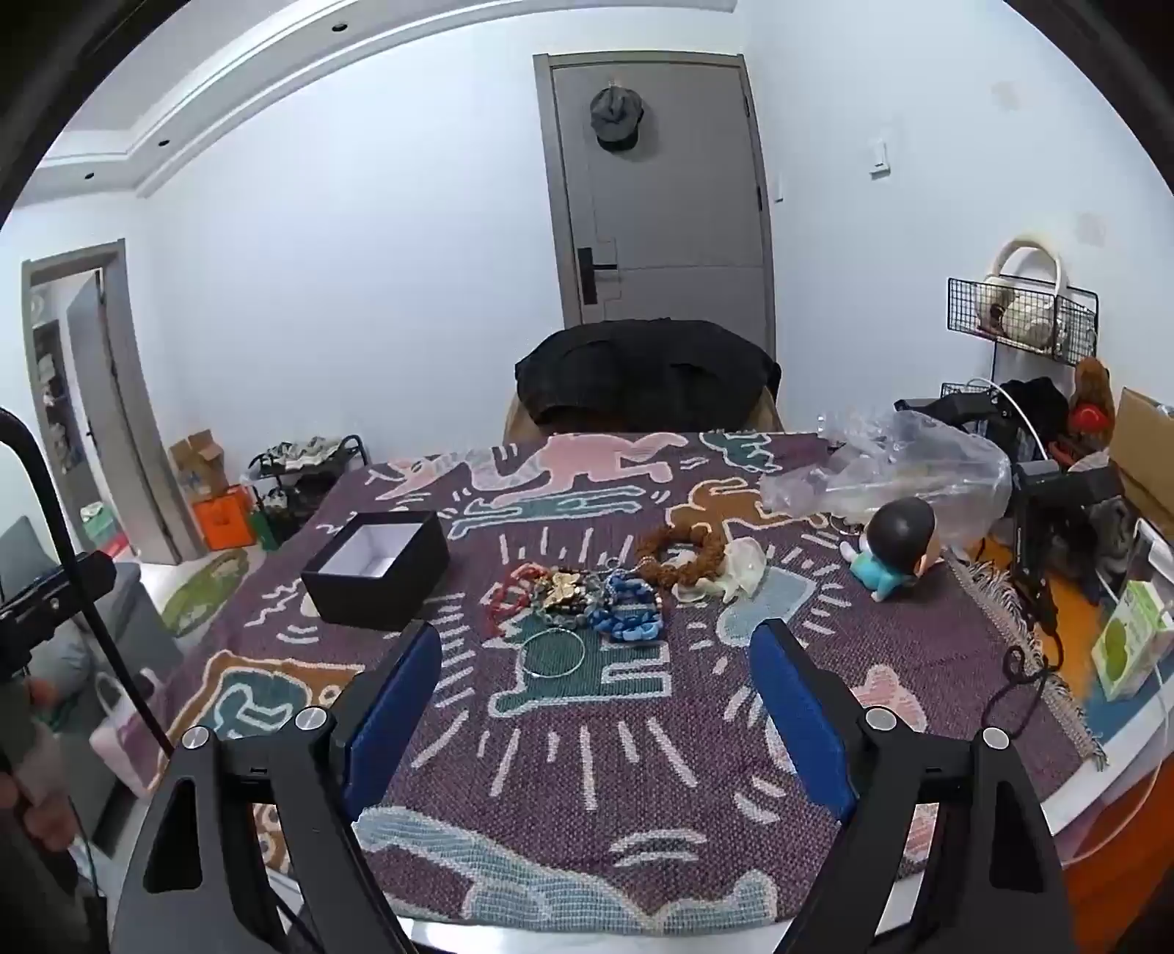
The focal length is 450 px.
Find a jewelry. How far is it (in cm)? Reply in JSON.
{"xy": [711, 544], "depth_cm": 40.2}
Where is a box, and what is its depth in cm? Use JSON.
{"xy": [368, 548], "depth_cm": 46.1}
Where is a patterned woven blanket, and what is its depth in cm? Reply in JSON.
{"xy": [629, 793], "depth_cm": 22.1}
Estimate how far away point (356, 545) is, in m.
0.44
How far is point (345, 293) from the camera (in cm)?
163.0
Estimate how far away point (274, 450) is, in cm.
178.2
